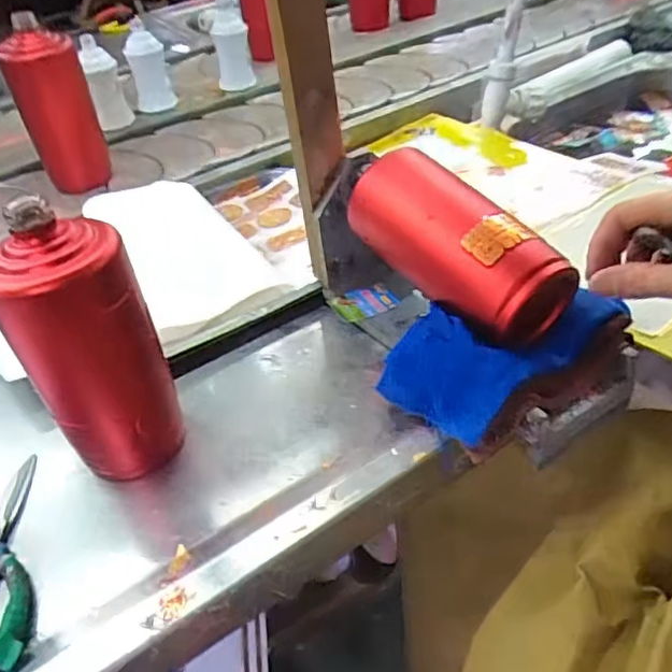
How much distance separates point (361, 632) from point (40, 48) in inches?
38.00

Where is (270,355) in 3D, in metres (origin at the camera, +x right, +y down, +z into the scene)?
(-0.057, 0.017, 0.527)

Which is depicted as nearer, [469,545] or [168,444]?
[168,444]

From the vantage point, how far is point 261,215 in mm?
712

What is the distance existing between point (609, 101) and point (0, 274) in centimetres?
97.9

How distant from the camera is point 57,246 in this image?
13.65 inches

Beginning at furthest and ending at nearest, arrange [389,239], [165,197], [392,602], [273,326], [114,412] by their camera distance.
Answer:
[392,602], [165,197], [273,326], [389,239], [114,412]

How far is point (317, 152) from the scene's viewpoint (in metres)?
0.489

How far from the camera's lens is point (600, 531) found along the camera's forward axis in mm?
415

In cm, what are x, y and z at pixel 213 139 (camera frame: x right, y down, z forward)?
(-17.6, -28.2, 87.2)

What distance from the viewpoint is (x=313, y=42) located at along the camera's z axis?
441 mm

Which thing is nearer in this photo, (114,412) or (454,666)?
(114,412)

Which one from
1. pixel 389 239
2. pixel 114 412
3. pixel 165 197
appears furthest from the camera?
pixel 165 197

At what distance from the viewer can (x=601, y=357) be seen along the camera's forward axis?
1.406 feet

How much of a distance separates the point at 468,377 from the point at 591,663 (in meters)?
0.194

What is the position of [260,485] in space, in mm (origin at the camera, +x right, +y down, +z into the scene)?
(-52, 103, 417)

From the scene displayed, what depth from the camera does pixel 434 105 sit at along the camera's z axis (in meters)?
0.884

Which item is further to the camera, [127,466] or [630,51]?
[630,51]

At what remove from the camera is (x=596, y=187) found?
0.687 m

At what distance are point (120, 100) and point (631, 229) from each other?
29.40 inches

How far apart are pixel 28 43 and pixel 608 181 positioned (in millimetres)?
667

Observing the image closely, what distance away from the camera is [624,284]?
1.223 feet

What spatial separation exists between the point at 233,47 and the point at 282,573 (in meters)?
0.823
